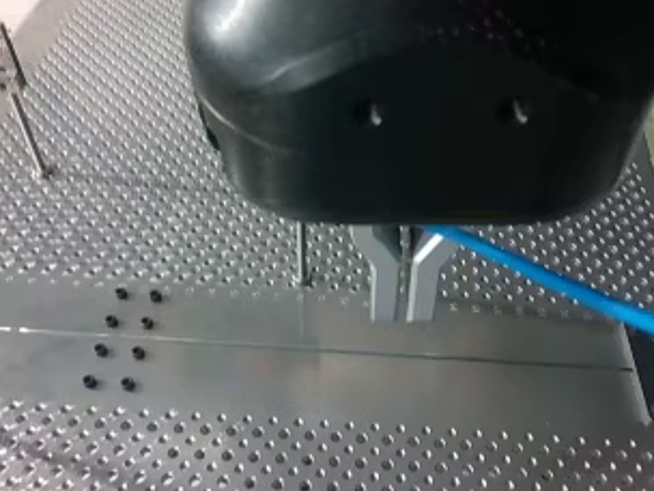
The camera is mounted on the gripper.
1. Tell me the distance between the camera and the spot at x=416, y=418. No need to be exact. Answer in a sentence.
Seen from the camera, the spot at x=416, y=418 lies at a depth of 510 mm.
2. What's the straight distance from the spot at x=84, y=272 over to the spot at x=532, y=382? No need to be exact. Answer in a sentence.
The straight-line distance between the spot at x=84, y=272 and the spot at x=532, y=382 is 408 mm.
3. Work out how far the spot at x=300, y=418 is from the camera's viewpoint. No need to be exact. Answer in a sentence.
Seen from the camera, the spot at x=300, y=418 lies at a depth of 510 mm.
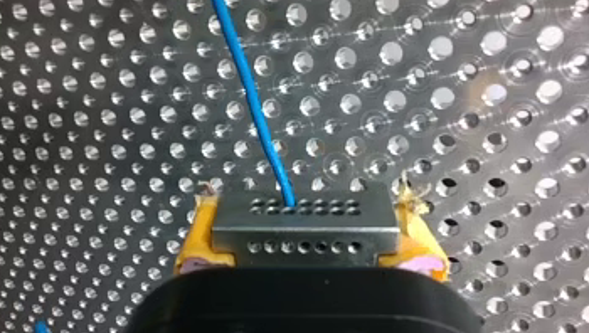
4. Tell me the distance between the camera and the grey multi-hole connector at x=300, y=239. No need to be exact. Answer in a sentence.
Seen from the camera, the grey multi-hole connector at x=300, y=239 lies at a depth of 116 mm.
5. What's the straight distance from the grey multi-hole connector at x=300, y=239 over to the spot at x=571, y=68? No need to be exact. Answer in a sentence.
The straight-line distance between the grey multi-hole connector at x=300, y=239 and the spot at x=571, y=68 is 138 mm.
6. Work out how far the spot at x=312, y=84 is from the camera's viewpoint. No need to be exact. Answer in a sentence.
Seen from the camera, the spot at x=312, y=84 lies at a depth of 232 mm.
